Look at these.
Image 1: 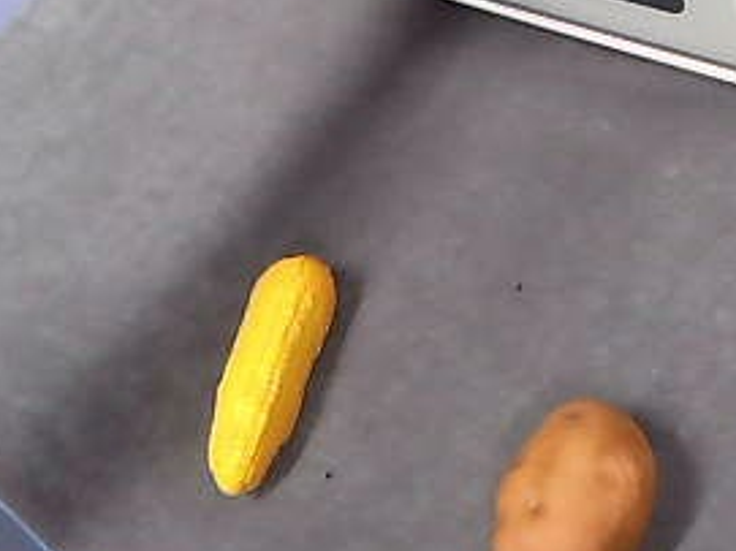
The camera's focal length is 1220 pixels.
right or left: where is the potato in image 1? right
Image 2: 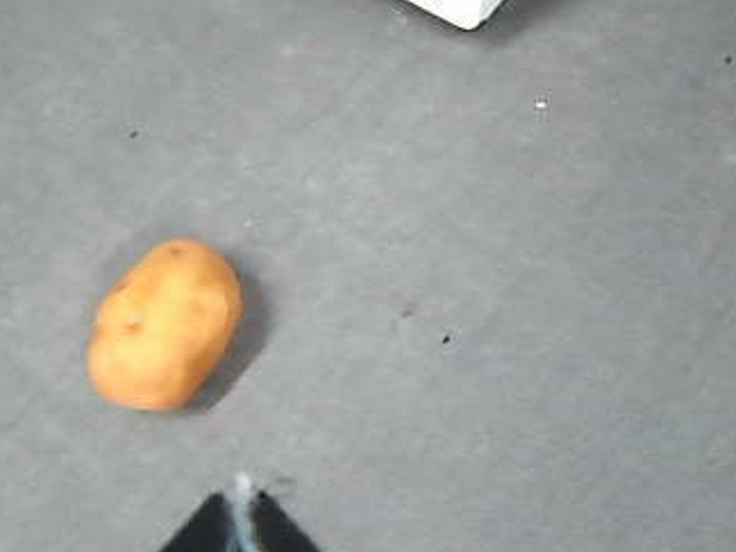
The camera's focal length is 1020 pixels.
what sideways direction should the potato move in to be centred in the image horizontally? right
